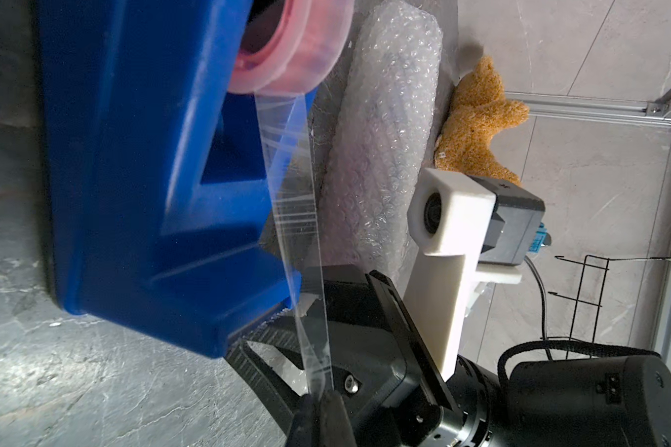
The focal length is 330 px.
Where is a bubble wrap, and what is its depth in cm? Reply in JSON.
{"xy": [384, 121], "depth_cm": 24.4}
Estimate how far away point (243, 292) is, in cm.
10.1
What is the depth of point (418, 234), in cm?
15.4
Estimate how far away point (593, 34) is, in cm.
59.7
